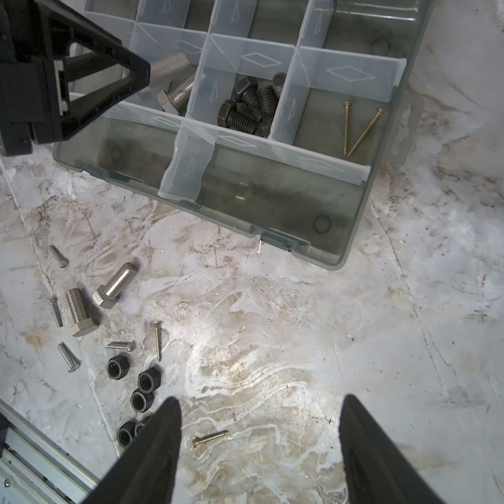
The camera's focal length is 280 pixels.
**If this photo were mirrored horizontally, which would appear on the right, the brass screw at (x=371, y=124) or the silver bolt at (x=69, y=358)?
A. the silver bolt
B. the brass screw**
A

**To bring the brass screw at (x=371, y=124) to the middle of the view, should the viewport pan right or left?
A. right
B. left**
A

**A guess about which side of the silver bolt at (x=69, y=358) the thin screw at (x=198, y=442) is on turned out correct. Which side was guessed, left or right?
A. left
B. right**
B

**If the image is covered over from the top downward, is the brass screw at (x=371, y=124) hidden before the thin screw at (x=198, y=442)?
A. yes
B. no**
A

